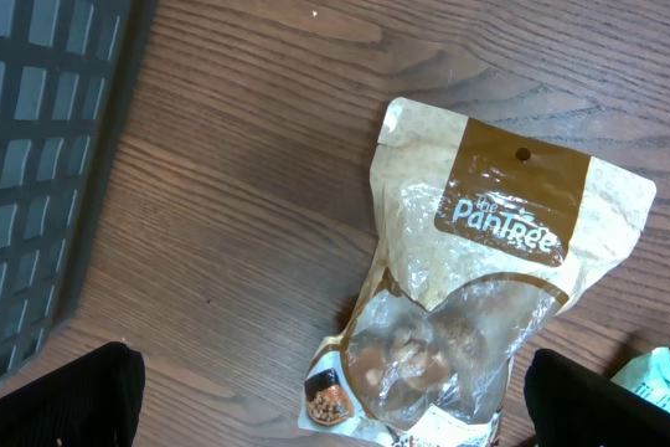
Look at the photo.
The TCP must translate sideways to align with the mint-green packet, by 7 inches to the right.
